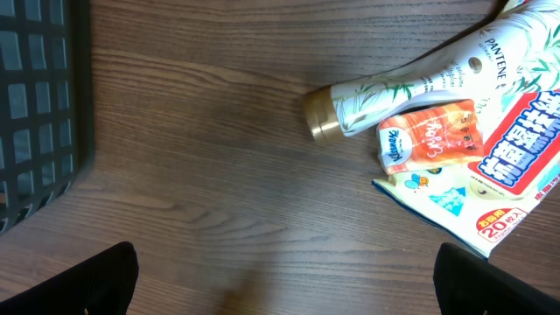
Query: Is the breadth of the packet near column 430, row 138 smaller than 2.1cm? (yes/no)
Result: no
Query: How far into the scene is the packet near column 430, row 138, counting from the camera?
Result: 23.3cm
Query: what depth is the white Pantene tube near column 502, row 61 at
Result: 19.9cm
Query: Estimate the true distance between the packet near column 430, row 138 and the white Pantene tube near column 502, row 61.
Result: 7.1cm
